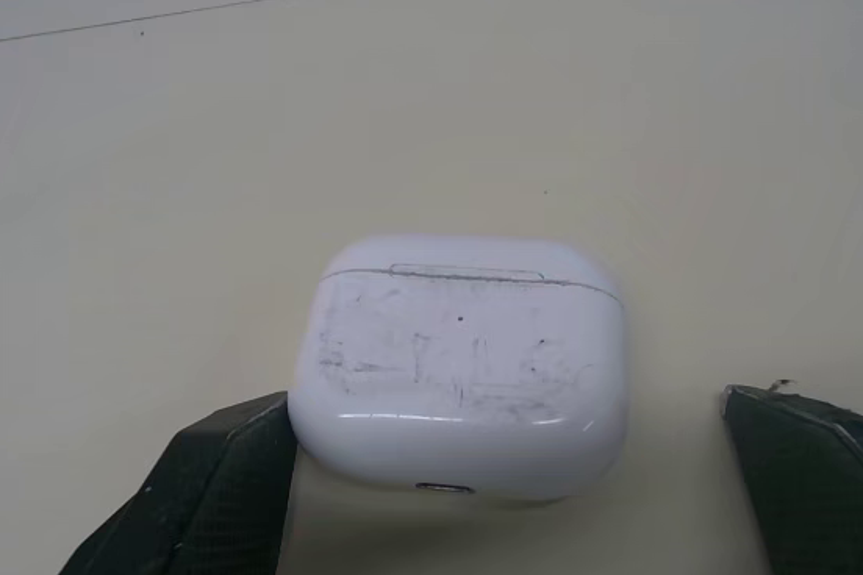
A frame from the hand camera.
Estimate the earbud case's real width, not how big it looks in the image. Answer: 5 centimetres
